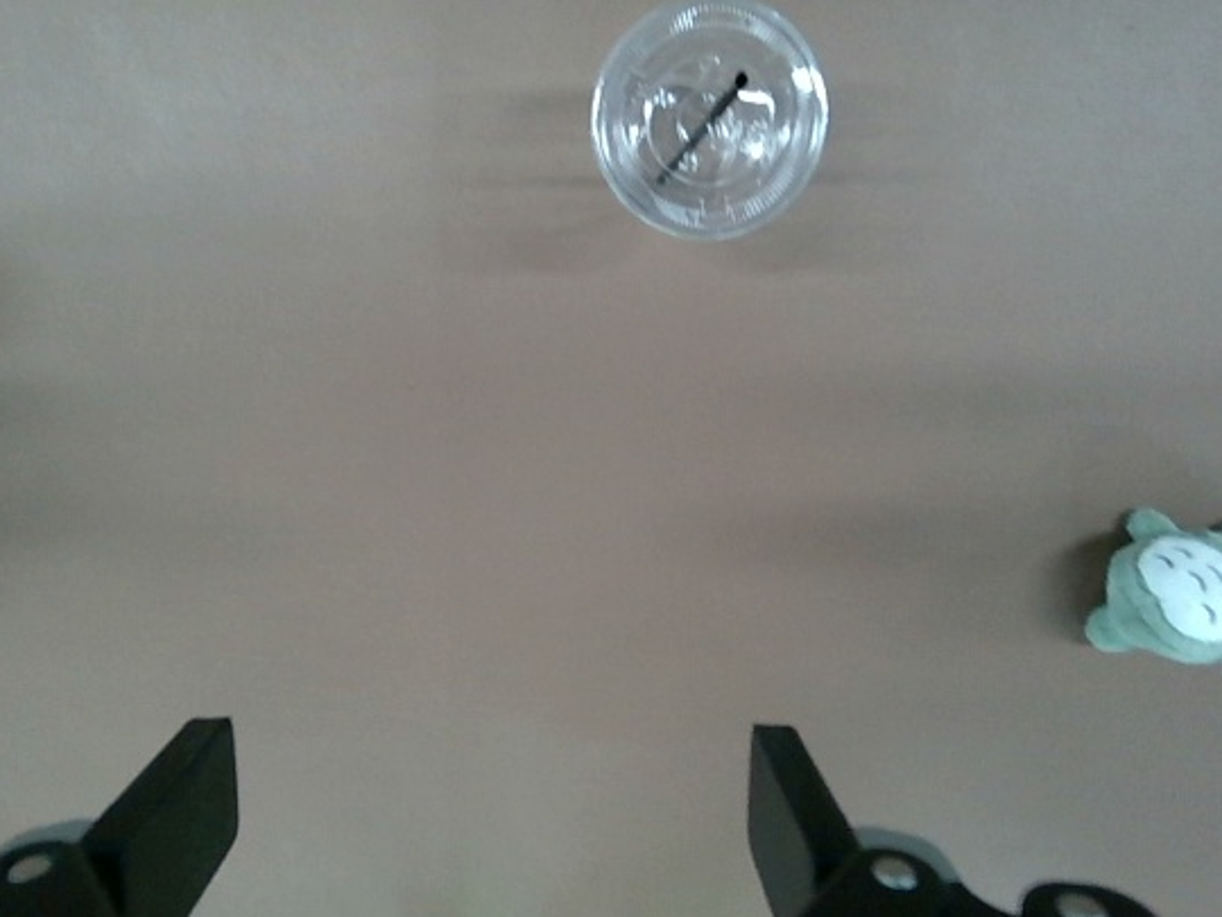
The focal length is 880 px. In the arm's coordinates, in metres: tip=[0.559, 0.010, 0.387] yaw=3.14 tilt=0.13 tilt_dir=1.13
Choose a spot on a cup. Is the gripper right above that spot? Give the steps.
Cup: at (711, 118)
Where the gripper would land: (569, 380)
Offset right in the image ~ 0.067 m
Offset up in the image ~ 0.137 m
Image right, in the arm's axes = (cos(yaw), sin(yaw)) = (cos(3.14), sin(3.14)) = (-1.000, 0.002)
Image up, in the arm's axes = (-sin(yaw), cos(yaw)) = (-0.002, -1.000)
Move = offset right * image right + offset up * image up = 0.067 * (-1.000, 0.002) + 0.137 * (-0.002, -1.000) = (-0.067, -0.137) m
New position = tip + move = (0.559, 0.010) + (-0.067, -0.137) = (0.492, -0.127) m
Length of the move = sqrt((-0.067)**2 + (-0.137)**2) = 0.153 m
Lined up (within 0.02 m)? 0.153 >= 0.02, so no
